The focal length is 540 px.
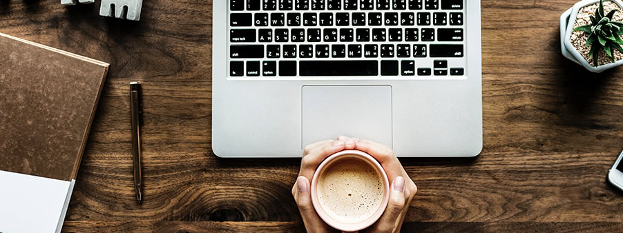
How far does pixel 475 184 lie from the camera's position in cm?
87

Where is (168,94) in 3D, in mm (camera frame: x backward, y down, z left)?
(-897, -36, 231)

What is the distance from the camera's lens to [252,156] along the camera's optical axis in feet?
2.84

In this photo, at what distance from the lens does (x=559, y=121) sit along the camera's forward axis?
2.81 ft

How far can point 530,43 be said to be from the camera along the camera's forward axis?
0.86m

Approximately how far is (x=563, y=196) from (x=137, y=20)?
2.46 ft

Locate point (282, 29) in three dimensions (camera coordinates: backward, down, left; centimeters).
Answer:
(-85, -14, 4)

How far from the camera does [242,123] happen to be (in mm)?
860

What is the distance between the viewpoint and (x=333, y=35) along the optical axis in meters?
0.84

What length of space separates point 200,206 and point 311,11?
37 cm

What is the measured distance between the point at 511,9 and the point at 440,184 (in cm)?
31

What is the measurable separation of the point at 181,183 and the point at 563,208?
2.05ft

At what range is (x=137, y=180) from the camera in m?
0.89

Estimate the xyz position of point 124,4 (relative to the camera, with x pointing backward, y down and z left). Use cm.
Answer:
(-89, -18, 30)

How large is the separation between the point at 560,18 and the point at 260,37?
480mm

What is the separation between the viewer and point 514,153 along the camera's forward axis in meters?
0.86

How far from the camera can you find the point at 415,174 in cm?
87

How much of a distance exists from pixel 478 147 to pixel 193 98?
1.52 ft
